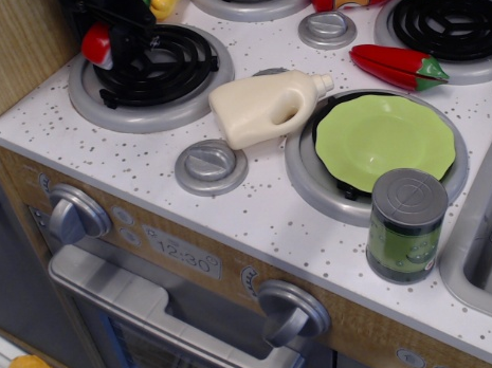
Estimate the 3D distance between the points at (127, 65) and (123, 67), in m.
0.004
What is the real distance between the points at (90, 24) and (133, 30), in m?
0.069
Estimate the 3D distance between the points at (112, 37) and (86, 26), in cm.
5.8
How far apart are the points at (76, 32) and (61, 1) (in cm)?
3.5
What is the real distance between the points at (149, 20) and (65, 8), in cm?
7.4
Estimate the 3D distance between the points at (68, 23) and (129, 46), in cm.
5.9
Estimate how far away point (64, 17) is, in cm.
50.1
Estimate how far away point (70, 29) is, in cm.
51.0
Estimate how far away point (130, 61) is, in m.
0.522
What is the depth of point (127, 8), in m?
0.473
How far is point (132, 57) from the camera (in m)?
0.521
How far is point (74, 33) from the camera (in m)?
0.515
